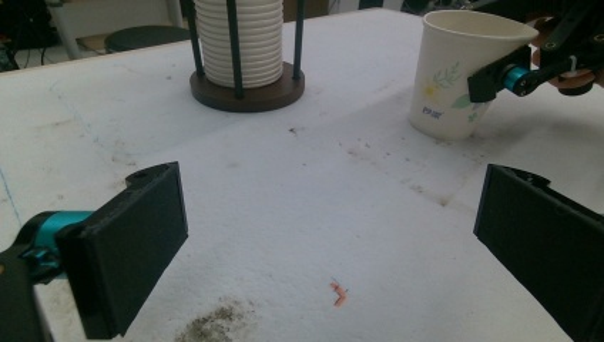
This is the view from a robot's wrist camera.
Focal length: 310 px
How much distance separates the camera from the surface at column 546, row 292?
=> Roughly 0.068 m
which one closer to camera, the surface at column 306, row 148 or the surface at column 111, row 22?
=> The surface at column 306, row 148
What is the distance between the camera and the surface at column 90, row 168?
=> Roughly 0.193 m
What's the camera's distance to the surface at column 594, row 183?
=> Roughly 0.214 m
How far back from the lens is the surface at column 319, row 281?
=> Roughly 0.141 m
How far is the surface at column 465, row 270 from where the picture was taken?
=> Roughly 0.151 m
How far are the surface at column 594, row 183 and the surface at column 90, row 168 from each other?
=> Roughly 0.338 m
